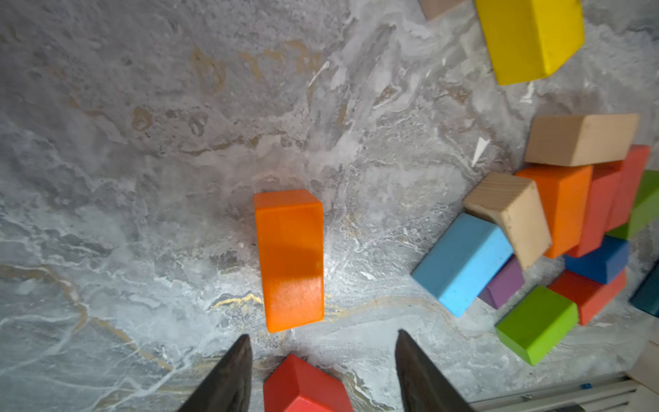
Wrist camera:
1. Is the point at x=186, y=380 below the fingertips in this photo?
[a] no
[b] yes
[b] yes
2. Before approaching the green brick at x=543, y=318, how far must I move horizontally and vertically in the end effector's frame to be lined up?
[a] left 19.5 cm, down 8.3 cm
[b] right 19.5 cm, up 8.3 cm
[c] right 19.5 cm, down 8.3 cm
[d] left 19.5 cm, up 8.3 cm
[c] right 19.5 cm, down 8.3 cm
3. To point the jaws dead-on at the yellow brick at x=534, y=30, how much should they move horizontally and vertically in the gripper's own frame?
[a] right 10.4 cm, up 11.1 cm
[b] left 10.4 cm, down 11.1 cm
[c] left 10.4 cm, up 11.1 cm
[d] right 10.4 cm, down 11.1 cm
[a] right 10.4 cm, up 11.1 cm
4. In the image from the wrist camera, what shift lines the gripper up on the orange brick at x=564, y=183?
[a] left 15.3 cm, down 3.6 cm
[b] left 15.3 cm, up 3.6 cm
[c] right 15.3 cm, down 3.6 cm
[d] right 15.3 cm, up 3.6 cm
[d] right 15.3 cm, up 3.6 cm
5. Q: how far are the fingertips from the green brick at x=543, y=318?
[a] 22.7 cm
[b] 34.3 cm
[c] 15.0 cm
[a] 22.7 cm
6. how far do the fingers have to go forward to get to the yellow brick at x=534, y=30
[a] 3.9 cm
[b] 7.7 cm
[b] 7.7 cm
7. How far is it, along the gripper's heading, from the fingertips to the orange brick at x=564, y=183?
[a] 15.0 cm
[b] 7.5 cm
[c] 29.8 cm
[b] 7.5 cm
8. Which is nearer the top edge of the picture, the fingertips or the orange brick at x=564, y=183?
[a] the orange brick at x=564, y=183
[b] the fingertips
[a] the orange brick at x=564, y=183
